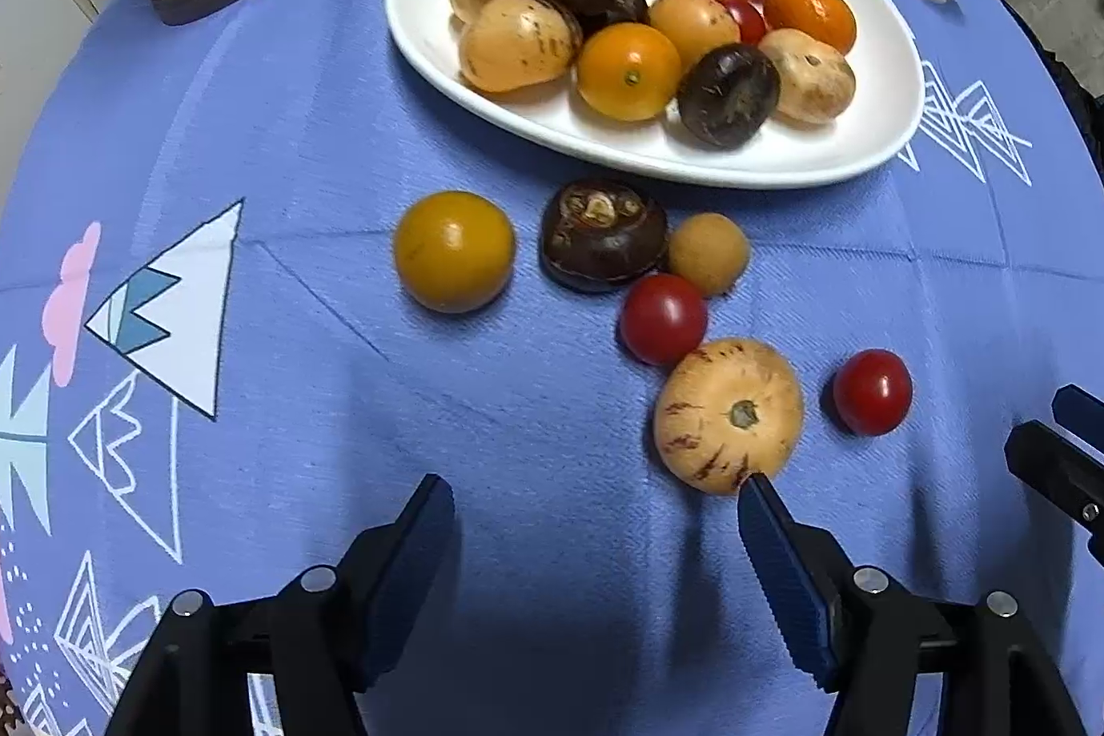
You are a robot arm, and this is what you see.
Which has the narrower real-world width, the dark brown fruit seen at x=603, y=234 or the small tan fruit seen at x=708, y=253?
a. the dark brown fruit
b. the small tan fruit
b
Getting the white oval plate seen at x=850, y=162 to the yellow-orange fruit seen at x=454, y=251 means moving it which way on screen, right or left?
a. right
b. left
b
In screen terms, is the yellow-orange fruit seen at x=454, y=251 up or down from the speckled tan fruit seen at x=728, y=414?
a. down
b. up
b
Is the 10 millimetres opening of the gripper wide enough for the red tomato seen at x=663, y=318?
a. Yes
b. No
b
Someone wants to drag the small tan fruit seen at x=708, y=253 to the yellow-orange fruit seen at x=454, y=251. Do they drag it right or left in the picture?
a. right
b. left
b
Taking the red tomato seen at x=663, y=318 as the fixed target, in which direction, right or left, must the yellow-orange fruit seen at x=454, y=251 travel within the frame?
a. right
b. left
a
